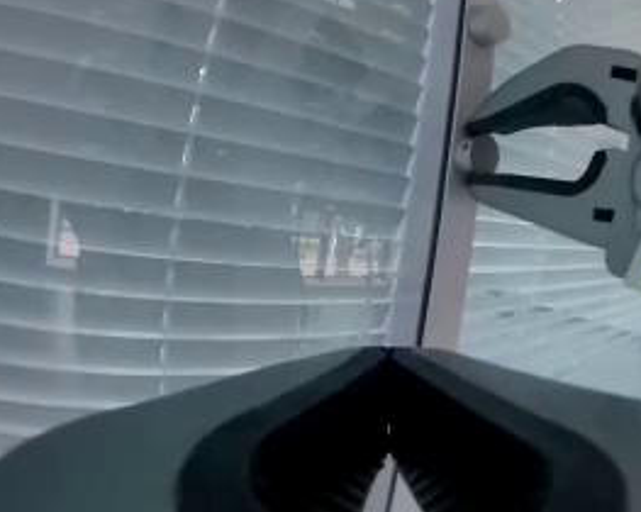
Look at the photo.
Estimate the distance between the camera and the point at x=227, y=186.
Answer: about 21.4 centimeters
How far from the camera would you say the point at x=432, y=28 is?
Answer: about 23.5 centimeters
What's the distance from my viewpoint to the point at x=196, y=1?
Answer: about 17.7 centimeters
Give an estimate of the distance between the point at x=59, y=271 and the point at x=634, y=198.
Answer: about 28.9 centimeters
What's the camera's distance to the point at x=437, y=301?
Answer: about 25.1 centimeters
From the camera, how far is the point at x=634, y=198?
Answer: about 12.7 centimeters
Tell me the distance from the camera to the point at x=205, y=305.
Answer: about 22.6 centimeters
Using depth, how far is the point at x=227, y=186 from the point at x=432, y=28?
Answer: about 19.4 centimeters
